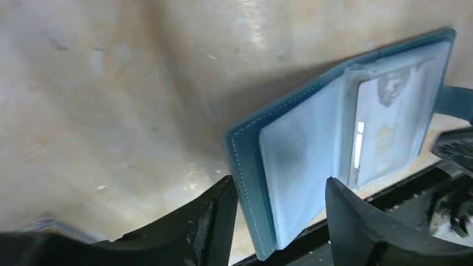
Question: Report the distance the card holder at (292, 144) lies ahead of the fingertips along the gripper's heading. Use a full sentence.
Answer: The forward offset of the card holder at (292, 144) from the gripper's fingertips along the gripper's pointing direction is 0.009 meters.

